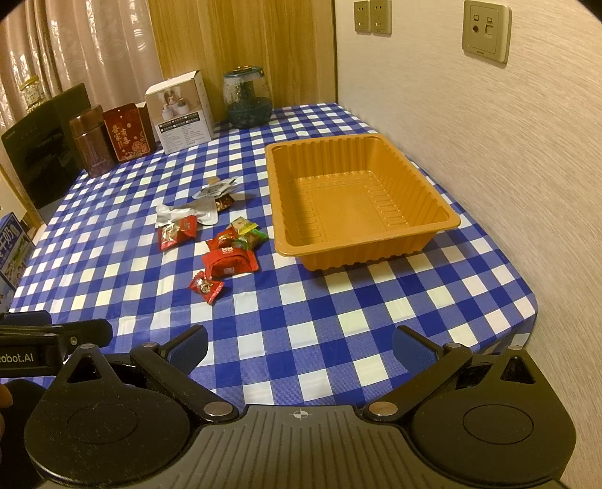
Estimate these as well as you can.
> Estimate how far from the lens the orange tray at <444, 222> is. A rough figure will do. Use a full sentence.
The depth at the orange tray at <444, 222> is 292 mm.
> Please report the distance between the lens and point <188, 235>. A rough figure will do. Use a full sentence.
Measured from the camera, point <188, 235> is 397 mm away.
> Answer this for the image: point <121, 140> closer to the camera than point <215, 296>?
no
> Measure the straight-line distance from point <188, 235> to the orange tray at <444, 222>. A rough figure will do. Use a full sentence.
The distance separating point <188, 235> and the orange tray at <444, 222> is roughly 349 mm.
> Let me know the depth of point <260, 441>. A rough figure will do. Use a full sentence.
The depth at point <260, 441> is 47 mm.
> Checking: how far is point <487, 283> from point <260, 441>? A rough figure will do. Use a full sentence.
Taking depth into account, point <487, 283> and point <260, 441> are 360 mm apart.
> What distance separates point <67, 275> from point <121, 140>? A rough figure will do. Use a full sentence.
Point <67, 275> and point <121, 140> sit about 437 mm from each other.
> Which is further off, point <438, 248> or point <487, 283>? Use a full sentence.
Ranking point <438, 248> and point <487, 283> by depth, the farther comes out as point <438, 248>.
